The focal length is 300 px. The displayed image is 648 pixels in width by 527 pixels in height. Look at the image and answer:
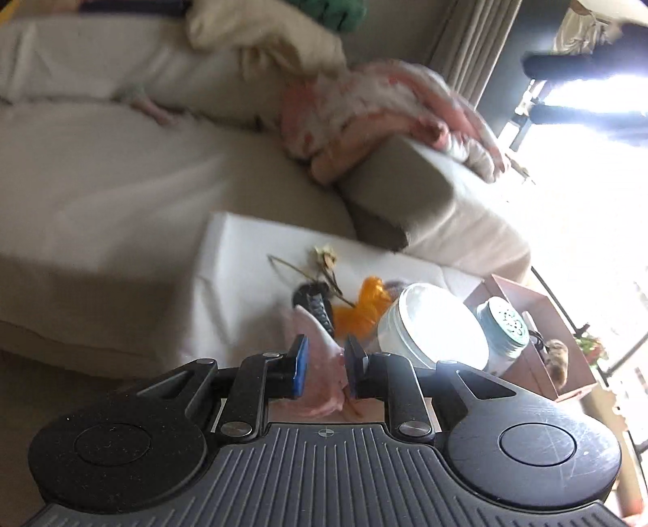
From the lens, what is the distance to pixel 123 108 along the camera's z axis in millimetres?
580

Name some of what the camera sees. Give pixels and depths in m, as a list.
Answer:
- pale green perforated lid (506, 324): 0.261 m
- white desk (242, 263): 0.291 m

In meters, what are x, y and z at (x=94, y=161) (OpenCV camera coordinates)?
(-0.412, -0.190, 0.398)

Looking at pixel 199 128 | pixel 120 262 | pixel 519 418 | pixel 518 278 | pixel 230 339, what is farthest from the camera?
pixel 199 128

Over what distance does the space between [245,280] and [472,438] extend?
0.821 ft

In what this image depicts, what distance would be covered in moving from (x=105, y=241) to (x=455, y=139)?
2.029 ft

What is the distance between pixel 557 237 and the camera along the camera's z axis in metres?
1.94

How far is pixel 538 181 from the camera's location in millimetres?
1796

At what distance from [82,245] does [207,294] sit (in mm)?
239

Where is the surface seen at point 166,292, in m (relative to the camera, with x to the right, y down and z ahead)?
(-0.210, 0.033, 0.360)

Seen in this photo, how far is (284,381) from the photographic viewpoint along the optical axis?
0.09 meters

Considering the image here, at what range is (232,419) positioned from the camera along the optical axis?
6.3 cm

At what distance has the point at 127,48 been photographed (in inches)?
20.88

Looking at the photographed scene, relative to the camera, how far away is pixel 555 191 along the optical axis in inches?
76.25

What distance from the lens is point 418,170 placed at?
457 millimetres

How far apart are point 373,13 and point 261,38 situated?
471 mm

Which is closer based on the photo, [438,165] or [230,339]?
[230,339]
